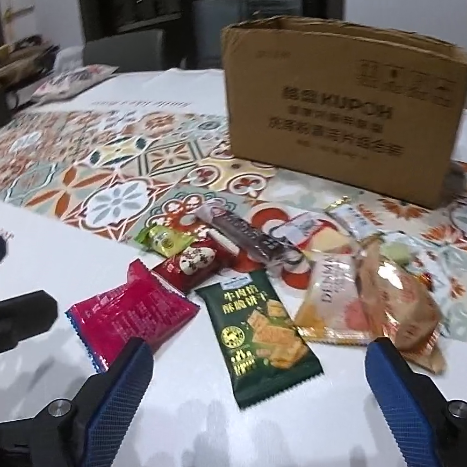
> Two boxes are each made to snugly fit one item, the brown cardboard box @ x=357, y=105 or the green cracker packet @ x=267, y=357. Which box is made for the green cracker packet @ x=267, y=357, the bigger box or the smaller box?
the smaller box
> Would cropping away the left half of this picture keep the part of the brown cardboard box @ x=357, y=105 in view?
yes
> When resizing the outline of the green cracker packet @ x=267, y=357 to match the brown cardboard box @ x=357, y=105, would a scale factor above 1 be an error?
no
